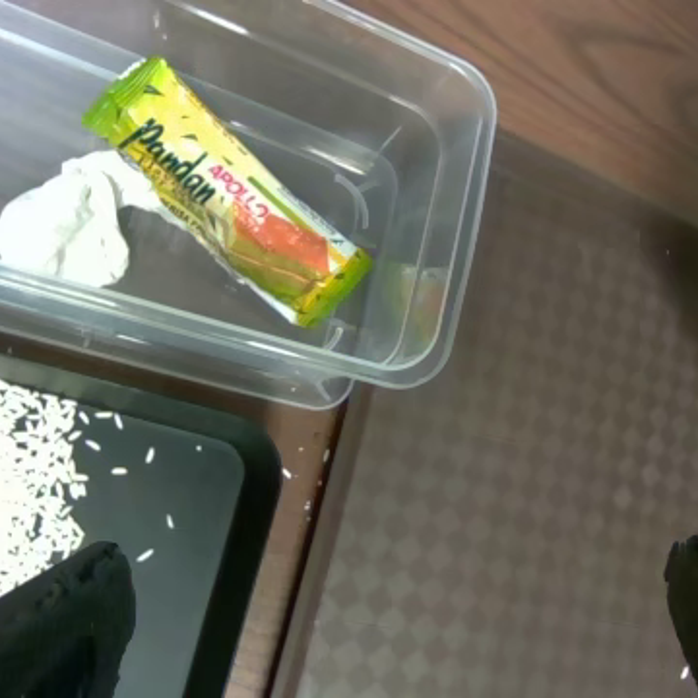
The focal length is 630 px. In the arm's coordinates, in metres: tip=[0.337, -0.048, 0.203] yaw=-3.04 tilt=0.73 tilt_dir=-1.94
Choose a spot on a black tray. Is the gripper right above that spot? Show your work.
Black tray: at (208, 483)
Where the gripper would land: (219, 499)
Gap right in the picture ≈ -0.006 m
Gap up in the picture ≈ 0.008 m
Picture right, in the arm's axes = (cos(yaw), sin(yaw)) = (cos(-3.04), sin(-3.04)) = (-0.995, -0.101)
Picture up, in the arm's axes = (-sin(yaw), cos(yaw)) = (0.101, -0.995)
Move = gap right × picture right + gap up × picture up = -0.006 × (-0.995, -0.101) + 0.008 × (0.101, -0.995) = (0.007, -0.007) m
New position = tip + move = (0.337, -0.048) + (0.007, -0.007) = (0.344, -0.055) m
Length of the move = √(0.007² + (-0.007)²) = 0.010 m
Lined up (within 0.02 m)? 0.010 < 0.02, so yes
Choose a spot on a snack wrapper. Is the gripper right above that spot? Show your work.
Snack wrapper: at (268, 239)
Where the gripper would land: (219, 499)
Gap right in the picture ≈ 0.013 m
Gap up in the picture ≈ 0.120 m
Picture right, in the arm's axes = (cos(yaw), sin(yaw)) = (cos(-3.04), sin(-3.04)) = (-0.995, -0.101)
Picture up, in the arm's axes = (-sin(yaw), cos(yaw)) = (0.101, -0.995)
Move = gap right × picture right + gap up × picture up = 0.013 × (-0.995, -0.101) + 0.120 × (0.101, -0.995) = (-0.001, -0.121) m
New position = tip + move = (0.337, -0.048) + (-0.001, -0.121) = (0.336, -0.169) m
Length of the move = √((-0.001)² + (-0.121)²) = 0.121 m
Lined up (within 0.02 m)? 0.121 ≥ 0.02, so no
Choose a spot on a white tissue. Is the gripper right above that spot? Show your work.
White tissue: at (57, 239)
Where the gripper would land: (219, 499)
Gap right in the picture ≈ -0.073 m
Gap up in the picture ≈ 0.103 m
Picture right, in the arm's axes = (cos(yaw), sin(yaw)) = (cos(-3.04), sin(-3.04)) = (-0.995, -0.101)
Picture up, in the arm's axes = (-sin(yaw), cos(yaw)) = (0.101, -0.995)
Move = gap right × picture right + gap up × picture up = -0.073 × (-0.995, -0.101) + 0.103 × (0.101, -0.995) = (0.083, -0.095) m
New position = tip + move = (0.337, -0.048) + (0.083, -0.095) = (0.420, -0.143) m
Length of the move = √(0.083² + (-0.095)²) = 0.126 m
Lined up (within 0.02 m)? 0.126 ≥ 0.02, so no
